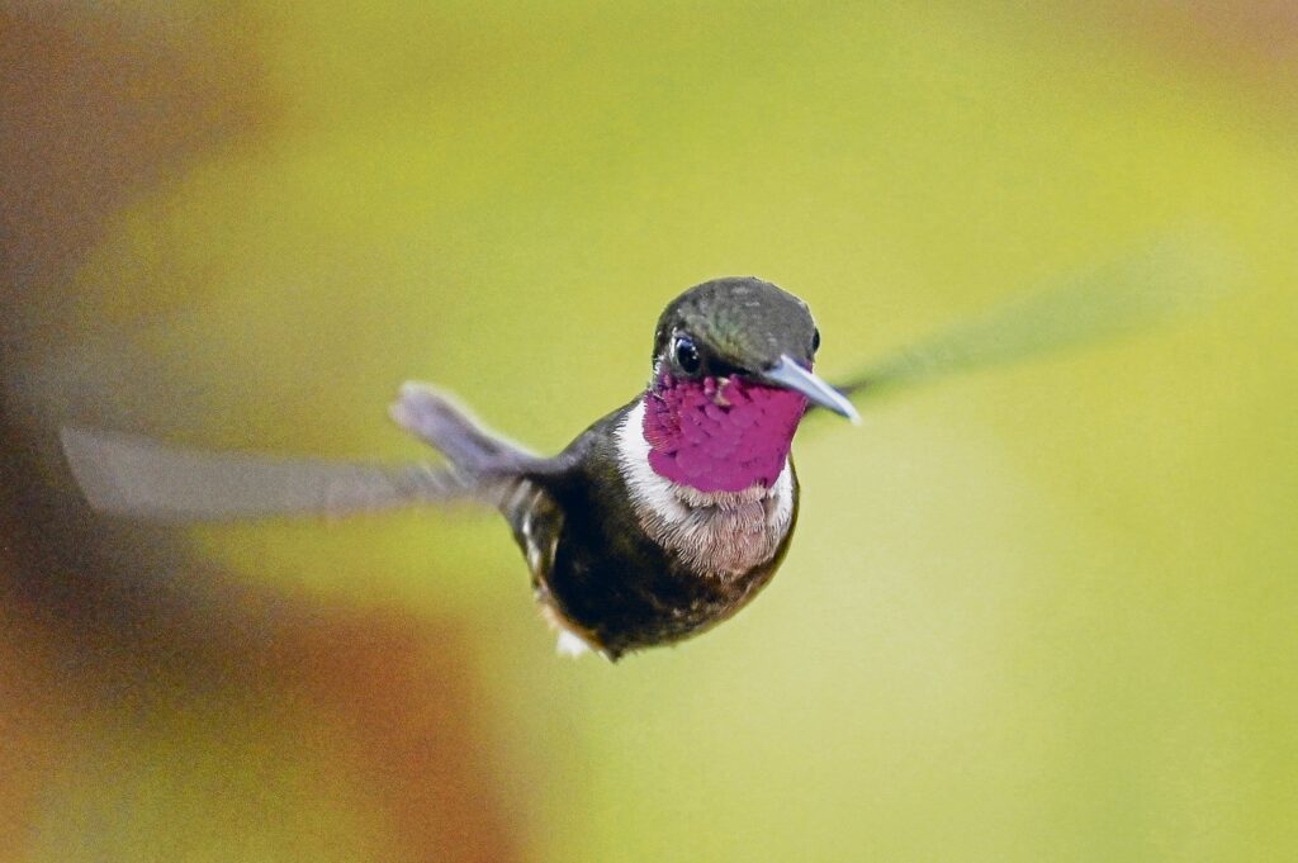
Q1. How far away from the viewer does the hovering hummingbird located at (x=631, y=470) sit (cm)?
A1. The z-distance from the camera to the hovering hummingbird located at (x=631, y=470) is 14.5cm.

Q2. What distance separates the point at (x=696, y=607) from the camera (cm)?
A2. The estimated depth of the point at (x=696, y=607) from the camera is 14.7cm.

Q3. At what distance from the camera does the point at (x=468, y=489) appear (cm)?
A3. The point at (x=468, y=489) has a depth from the camera of 12.6cm.

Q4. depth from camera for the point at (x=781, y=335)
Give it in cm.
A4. From the viewpoint of this photo, the point at (x=781, y=335) is 12.6cm away.

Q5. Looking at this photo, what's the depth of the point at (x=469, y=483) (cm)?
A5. The point at (x=469, y=483) appears at a camera distance of 12.7cm.

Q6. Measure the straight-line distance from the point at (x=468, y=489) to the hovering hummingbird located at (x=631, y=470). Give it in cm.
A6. Measured in 3D, the distance from the point at (x=468, y=489) to the hovering hummingbird located at (x=631, y=470) is 2.2cm.

